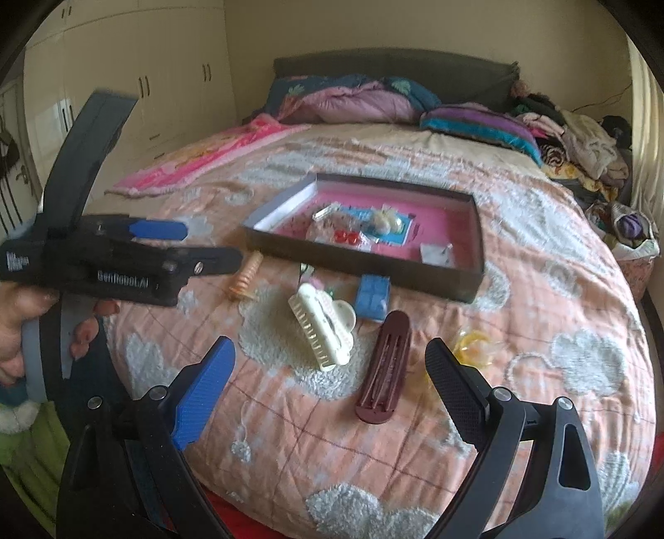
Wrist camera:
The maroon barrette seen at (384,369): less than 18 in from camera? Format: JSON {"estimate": true}
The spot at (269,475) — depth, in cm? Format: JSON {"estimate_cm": 14.8}
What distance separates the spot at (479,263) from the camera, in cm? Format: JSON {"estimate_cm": 24.7}
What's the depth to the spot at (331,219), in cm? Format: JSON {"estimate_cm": 34.3}
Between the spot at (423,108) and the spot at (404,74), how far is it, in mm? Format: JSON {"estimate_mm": 796}
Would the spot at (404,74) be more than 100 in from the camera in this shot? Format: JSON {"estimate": false}
